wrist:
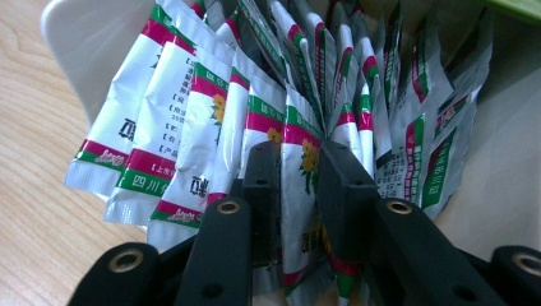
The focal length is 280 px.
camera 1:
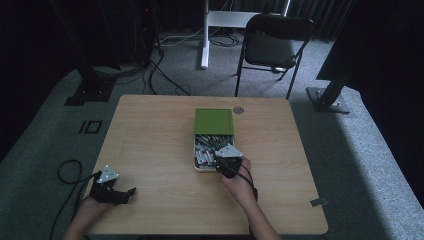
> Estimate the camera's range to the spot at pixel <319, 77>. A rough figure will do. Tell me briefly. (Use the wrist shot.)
Estimated at 12 cm.
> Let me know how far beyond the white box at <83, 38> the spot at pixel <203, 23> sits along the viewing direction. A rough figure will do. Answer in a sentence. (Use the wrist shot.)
It's 3 cm farther away.
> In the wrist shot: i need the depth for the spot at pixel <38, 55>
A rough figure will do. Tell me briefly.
Estimated at 22 cm.
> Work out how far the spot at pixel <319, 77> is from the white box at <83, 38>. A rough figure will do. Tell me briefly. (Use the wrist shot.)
Straight line: 9 cm.
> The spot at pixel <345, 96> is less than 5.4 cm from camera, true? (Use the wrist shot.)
No
